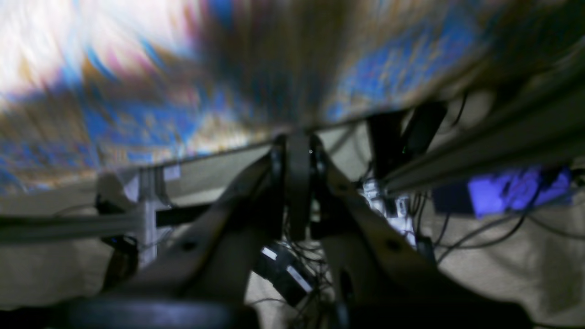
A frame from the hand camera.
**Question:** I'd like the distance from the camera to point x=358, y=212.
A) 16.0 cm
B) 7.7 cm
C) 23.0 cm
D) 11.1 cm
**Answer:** B)

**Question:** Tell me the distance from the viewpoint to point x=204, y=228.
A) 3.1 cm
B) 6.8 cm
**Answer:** B)

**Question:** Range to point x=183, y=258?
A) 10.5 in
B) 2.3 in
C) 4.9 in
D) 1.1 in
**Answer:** B)

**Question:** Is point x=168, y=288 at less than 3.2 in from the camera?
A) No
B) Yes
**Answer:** B)

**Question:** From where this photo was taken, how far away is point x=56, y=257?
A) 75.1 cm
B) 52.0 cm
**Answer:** A)

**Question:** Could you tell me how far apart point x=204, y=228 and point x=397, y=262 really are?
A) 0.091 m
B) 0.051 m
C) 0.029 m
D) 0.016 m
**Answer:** B)

